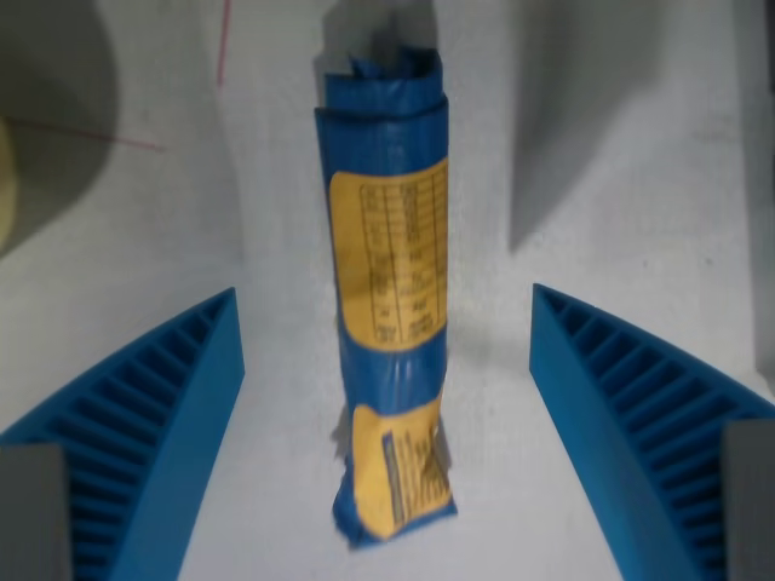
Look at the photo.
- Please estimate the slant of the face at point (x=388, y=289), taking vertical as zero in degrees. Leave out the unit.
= 75
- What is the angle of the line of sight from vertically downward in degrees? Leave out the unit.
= 25
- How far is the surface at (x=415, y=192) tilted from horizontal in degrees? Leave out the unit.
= 18
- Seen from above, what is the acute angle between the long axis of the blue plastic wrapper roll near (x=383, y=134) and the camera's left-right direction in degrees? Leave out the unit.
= 87
